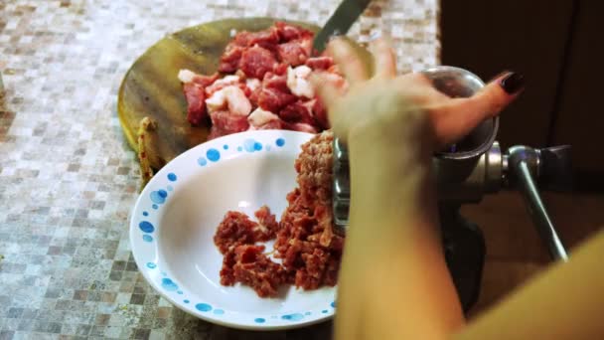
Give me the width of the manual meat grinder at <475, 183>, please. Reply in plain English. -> The manual meat grinder at <475, 183> is roughly 186 millimetres across.
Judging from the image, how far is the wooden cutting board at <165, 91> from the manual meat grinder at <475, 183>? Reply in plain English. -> The straight-line distance between the wooden cutting board at <165, 91> and the manual meat grinder at <475, 183> is 501 millimetres.
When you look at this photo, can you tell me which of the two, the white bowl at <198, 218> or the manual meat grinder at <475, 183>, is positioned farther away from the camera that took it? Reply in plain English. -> Of the white bowl at <198, 218> and the manual meat grinder at <475, 183>, the one with the larger depth is the white bowl.
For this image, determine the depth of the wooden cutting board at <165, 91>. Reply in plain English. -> The z-distance from the camera to the wooden cutting board at <165, 91> is 1280 millimetres.
